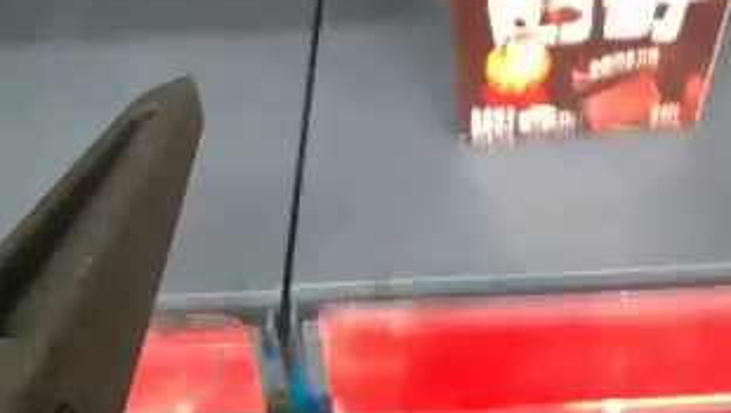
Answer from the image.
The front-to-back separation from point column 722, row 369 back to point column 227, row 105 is 0.067 meters.
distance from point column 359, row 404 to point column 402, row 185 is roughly 0.075 meters
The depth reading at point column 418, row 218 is 0.266 meters.
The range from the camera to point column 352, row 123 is 0.295 meters.
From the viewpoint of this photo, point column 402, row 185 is 0.275 meters away.
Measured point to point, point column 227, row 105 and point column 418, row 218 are 0.096 meters apart.
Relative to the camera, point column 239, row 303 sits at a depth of 0.259 meters.
